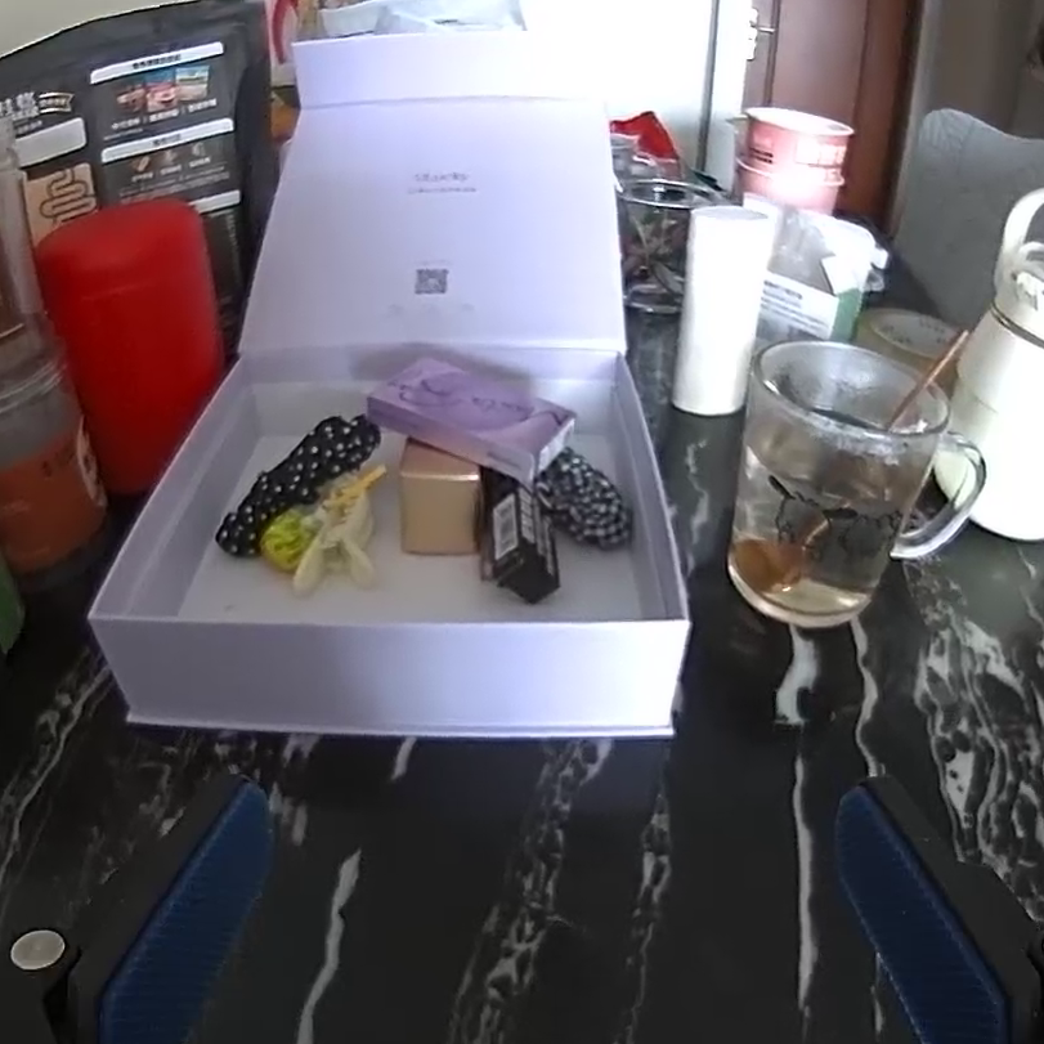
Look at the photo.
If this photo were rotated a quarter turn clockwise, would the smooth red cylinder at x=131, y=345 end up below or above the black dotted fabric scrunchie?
Above

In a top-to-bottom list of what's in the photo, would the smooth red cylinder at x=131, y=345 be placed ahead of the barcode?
Yes

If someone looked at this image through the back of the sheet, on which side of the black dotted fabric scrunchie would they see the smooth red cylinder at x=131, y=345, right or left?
Right

